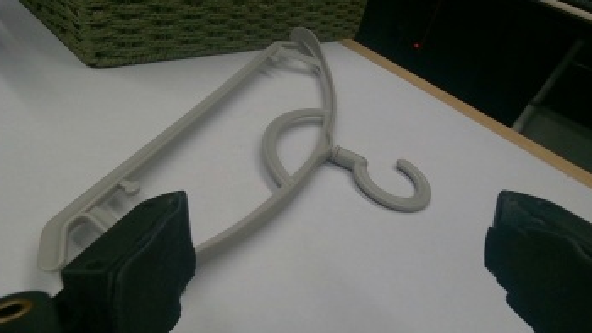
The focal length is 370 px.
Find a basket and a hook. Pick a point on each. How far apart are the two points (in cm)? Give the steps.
Basket: at (122, 22), depth ≈ 30.0 cm
Hook: at (344, 156), depth ≈ 28.6 cm
Gap across the image ≈ 21.2 cm
Depth gap = 30.0 - 28.6 = 1.4 cm
Distance = √(gap across the image² + depth gap²) = √(21.2² + 1.4²) = 21.2 cm
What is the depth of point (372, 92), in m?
0.42
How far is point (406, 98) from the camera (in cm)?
43.1
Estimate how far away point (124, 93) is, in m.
0.29
